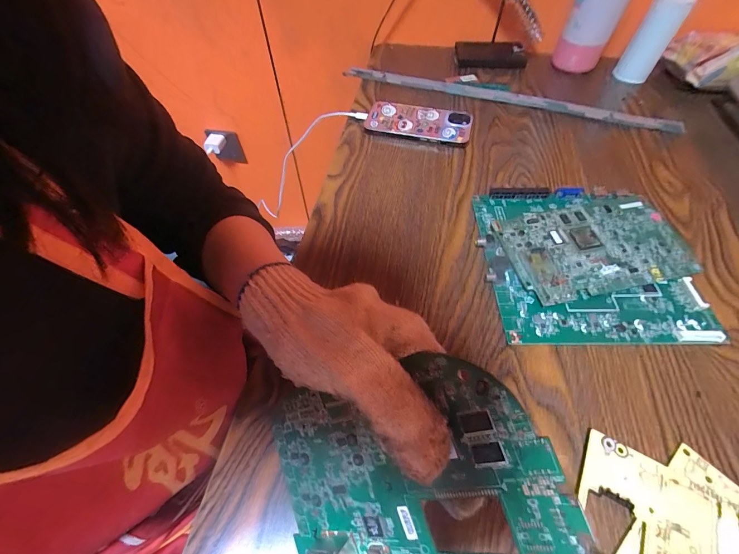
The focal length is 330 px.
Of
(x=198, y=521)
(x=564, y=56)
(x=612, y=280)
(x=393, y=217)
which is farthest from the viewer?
(x=564, y=56)

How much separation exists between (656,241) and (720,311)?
78 millimetres

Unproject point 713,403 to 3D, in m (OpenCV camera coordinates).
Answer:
(0.265, 0.097, 0.253)

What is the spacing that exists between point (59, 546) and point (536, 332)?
1.106 feet

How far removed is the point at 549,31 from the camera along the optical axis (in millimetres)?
581

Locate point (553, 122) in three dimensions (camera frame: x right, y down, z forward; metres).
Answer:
(0.246, -0.207, 0.439)

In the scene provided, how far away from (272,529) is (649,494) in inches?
9.84

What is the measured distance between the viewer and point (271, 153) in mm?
943

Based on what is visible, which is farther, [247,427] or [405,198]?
[405,198]

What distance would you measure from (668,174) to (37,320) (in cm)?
64.7

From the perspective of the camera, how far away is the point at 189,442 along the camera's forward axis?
0.772 ft

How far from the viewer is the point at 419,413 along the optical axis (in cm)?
13.9

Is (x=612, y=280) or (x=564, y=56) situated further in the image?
(x=564, y=56)

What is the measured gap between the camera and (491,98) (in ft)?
1.561

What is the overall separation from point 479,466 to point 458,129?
40.6cm

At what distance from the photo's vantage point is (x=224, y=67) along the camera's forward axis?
0.786m

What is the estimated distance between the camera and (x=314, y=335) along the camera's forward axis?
0.517ft

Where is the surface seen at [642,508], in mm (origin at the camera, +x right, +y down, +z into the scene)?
(176, 149, 211)

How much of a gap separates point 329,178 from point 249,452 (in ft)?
1.015

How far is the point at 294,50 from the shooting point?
0.834 metres

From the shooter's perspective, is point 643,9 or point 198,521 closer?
point 198,521

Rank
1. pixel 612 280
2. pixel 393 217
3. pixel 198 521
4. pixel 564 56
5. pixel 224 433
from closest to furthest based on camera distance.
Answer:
pixel 198 521, pixel 224 433, pixel 612 280, pixel 393 217, pixel 564 56

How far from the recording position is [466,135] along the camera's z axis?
0.423 m
